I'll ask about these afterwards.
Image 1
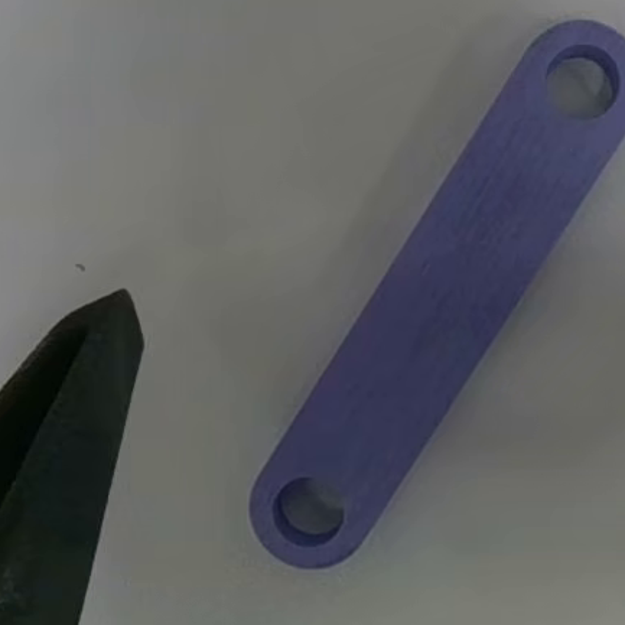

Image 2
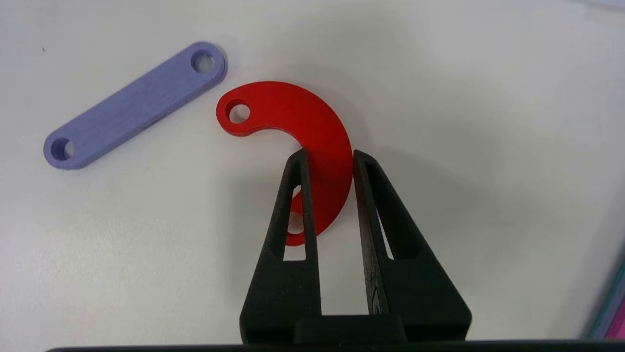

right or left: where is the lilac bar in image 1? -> right
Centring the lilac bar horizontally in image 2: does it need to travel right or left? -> right
